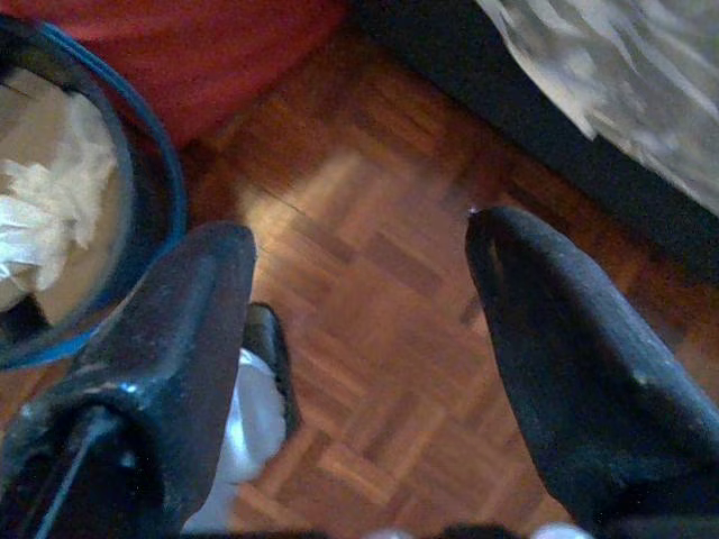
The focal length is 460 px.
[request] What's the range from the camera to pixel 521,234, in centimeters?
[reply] Depth: 7.9 centimeters.
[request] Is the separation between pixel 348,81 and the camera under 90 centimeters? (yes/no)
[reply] yes
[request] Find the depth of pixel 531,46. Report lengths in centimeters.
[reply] Pixel 531,46 sits about 45.4 centimeters away.
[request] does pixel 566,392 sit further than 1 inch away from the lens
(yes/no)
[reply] yes
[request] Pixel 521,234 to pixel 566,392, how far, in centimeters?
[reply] ~2.8 centimeters
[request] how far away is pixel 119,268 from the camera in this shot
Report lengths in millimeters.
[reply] It's about 376 millimeters away.
